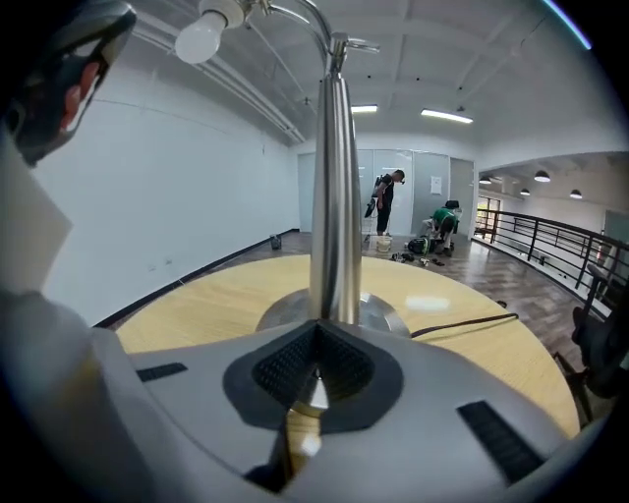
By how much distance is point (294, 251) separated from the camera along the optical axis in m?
2.829

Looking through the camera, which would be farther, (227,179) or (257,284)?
(227,179)

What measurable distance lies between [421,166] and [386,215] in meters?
2.188

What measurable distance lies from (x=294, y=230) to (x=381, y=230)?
277.0cm

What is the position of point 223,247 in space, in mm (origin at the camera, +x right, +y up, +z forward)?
(-1559, 9, 2239)

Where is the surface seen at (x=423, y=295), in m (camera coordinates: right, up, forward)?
(0.184, -0.083, 0.218)

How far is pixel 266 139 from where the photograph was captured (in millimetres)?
2890

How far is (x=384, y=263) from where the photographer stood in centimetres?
35.1

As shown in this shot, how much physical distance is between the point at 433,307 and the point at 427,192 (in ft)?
14.768

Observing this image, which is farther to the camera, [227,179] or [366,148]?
[366,148]

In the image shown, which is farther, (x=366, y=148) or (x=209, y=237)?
(x=366, y=148)

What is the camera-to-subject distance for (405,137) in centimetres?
307.6

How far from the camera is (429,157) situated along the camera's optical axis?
119.41 inches

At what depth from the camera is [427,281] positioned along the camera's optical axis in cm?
25.7

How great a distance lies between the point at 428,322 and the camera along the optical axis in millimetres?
159

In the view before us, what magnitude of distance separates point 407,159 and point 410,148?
1.066ft

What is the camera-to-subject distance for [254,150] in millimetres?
2608
